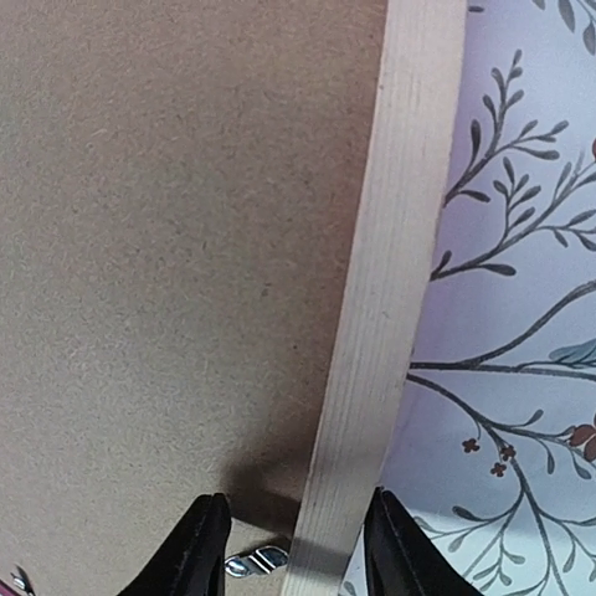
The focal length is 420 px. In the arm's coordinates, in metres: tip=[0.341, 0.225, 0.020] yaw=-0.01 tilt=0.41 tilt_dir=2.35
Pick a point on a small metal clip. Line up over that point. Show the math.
Small metal clip: at (265, 559)
Spot straight below the gripper: (293, 512)
Error right in the image: about -0.012 m
Error up in the image: about -0.026 m
Image right, in the arm's axes = (cos(yaw), sin(yaw)) = (cos(-0.01), sin(-0.01)) = (1.000, -0.010)
Image up, in the arm's axes = (-sin(yaw), cos(yaw)) = (0.010, 1.000)
Move = error right * image right + error up * image up = -0.012 * (1.000, -0.010) + (-0.026) * (0.010, 1.000) = (-0.012, -0.026) m
Target = tip + move = (0.341, 0.225) + (-0.012, -0.026) = (0.329, 0.199) m
Distance to move = sqrt((-0.012)^2 + (-0.026)^2) = 0.029 m
Lined up to begin with (within 0.02 m)? 0.029 >= 0.02, so no
